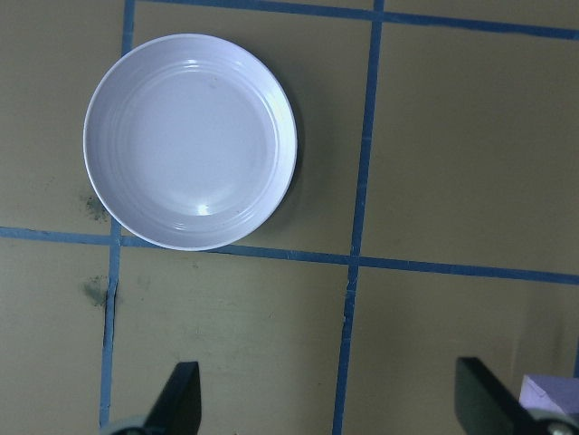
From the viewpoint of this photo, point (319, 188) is 41.0 centimetres away.
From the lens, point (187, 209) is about 40.9 centimetres away.
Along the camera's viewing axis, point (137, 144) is 40.4 centimetres out.
